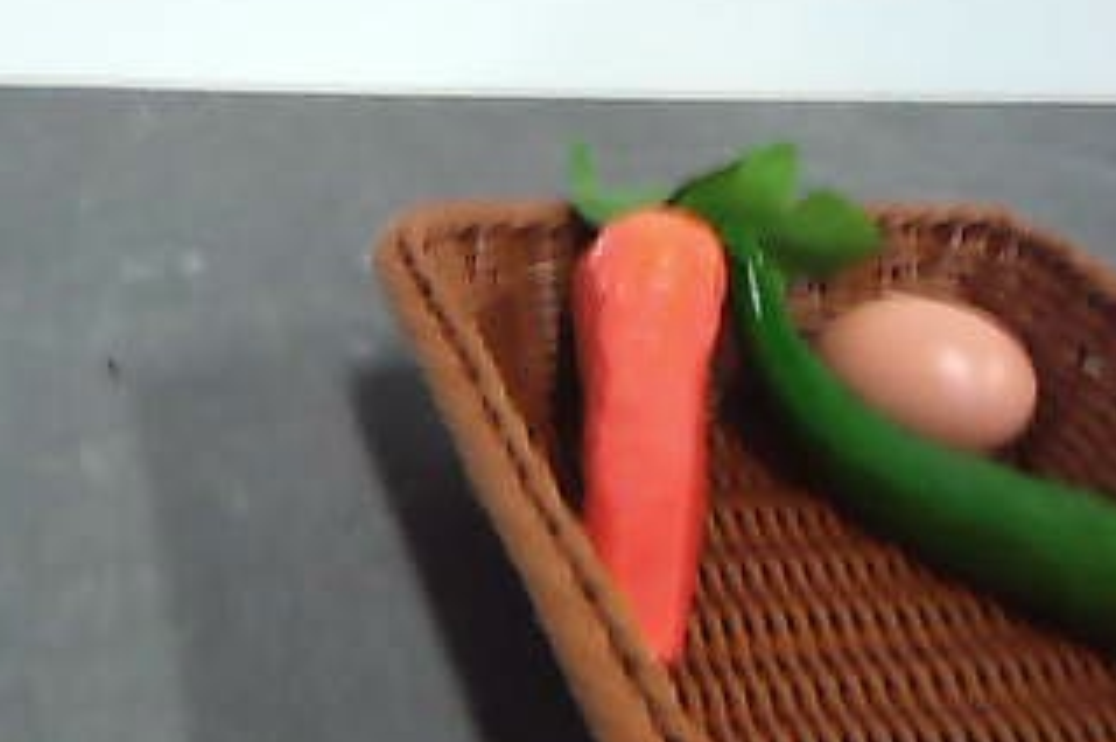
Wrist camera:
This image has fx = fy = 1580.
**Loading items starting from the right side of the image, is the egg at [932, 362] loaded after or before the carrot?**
before

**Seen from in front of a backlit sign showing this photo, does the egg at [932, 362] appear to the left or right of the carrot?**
right

